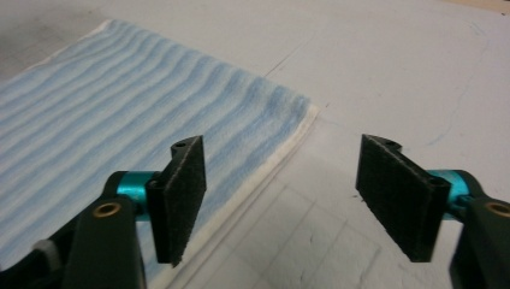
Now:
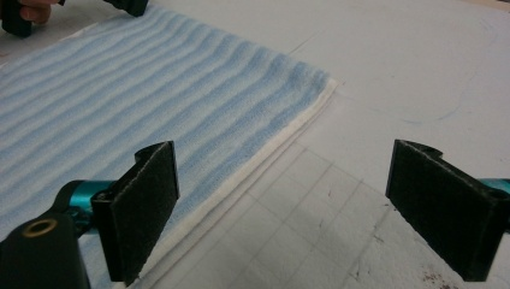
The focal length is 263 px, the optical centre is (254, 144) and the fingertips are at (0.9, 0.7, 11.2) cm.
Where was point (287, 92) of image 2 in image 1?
[265, 121]
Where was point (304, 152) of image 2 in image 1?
[285, 189]
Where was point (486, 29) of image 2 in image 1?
[478, 35]
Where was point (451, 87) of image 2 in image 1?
[442, 105]
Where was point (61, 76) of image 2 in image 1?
[25, 112]
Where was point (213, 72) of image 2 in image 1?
[187, 101]
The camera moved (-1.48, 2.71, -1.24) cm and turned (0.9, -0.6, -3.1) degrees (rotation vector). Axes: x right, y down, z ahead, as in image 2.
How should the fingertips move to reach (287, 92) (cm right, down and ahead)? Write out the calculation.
Same point in image 1: (265, 121)
Lens distortion: small
Without the rotation = (265, 121) rotated by (-0.9, 0.6, 3.1) degrees = (269, 126)
Parallax in y = 126 - 92 = 34 px
Pixels from centre = 126 - 144 = -18 px
Depth = (focal length × move down - pixels from centre × move ahead) / parallax = (263 × 2.71 - (-18) × (-1.24)) / 34 = (712.73 - 22.32) / 34 = 690.41 / 34 = 20.3 cm
Right of the camera = (x - centre x) × depth / focal length = (287 - 254) × 20.3 / 263 = 2.5 cm
Down from the camera = (y - centre y) × depth / focal length = (92 - 144) × 20.3 / 263 = -4.0 cm
Offset = (right, down, depth) - fingertips = (2.5, -4.0, 20.3) - (0.9, 0.7, 11.2) = (1.6, -4.7, 9.1) cm
Would closing now pinch that exact spot? no
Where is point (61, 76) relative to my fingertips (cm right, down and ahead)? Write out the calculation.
Same point in image 1: (25, 112)
Lens distortion: small
Without the rotation = (25, 112) rotated by (-0.9, 0.6, 3.1) degrees = (32, 104)
Parallax in x = 32 - 61 = -29 px
Pixels from centre = 32 - 254 = -222 px
Depth = (focal length × move right - pixels from centre × move ahead) / parallax = (263 × (-1.48) - (-222) × (-1.24)) / (-29) = (-389.24 - 275.28) / (-29) = -664.52 / (-29) = 22.9 cm
Right of the camera ≈ -17.0 cm
Down from the camera ≈ -6.0 cm
Offset = (right, down, depth) - fingertips = (-17.0, -6.0, 22.9) - (0.9, 0.7, 11.2) = (-17.9, -6.7, 11.7) cm
Would closing now pinch that exact spot? no
